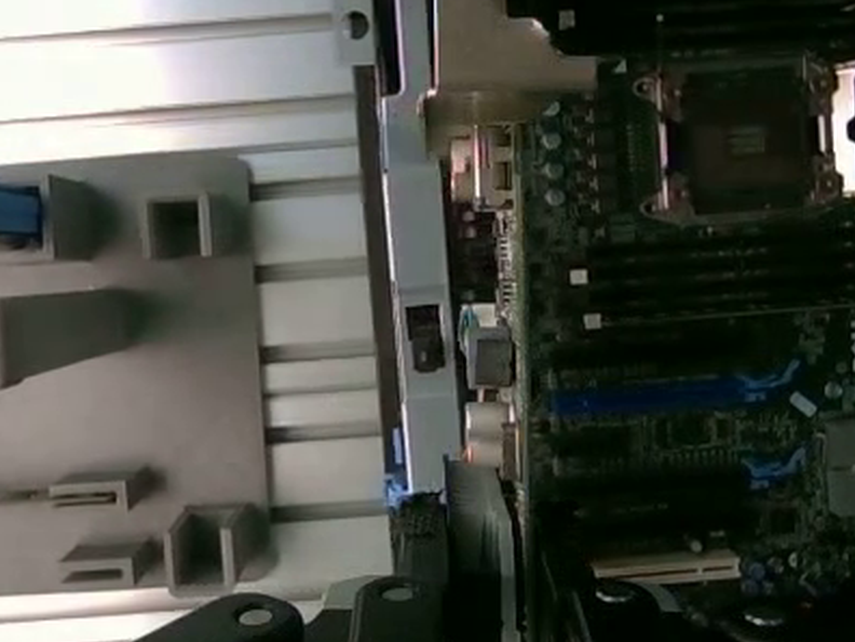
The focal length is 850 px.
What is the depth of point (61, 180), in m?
0.38
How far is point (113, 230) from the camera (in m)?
0.41
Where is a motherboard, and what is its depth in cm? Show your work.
Location: (776, 310)
Opposite edges: (757, 52), (806, 592)
Size in pixels = √((806 − 757)² + (592 − 52)²) = 542 px
Physical size ≈ 25.7 cm
Depth = focal length × physical size ÷ size in pixels = 850 × 25.7 ÷ 542 = 40.3 cm
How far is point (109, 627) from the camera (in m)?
0.42
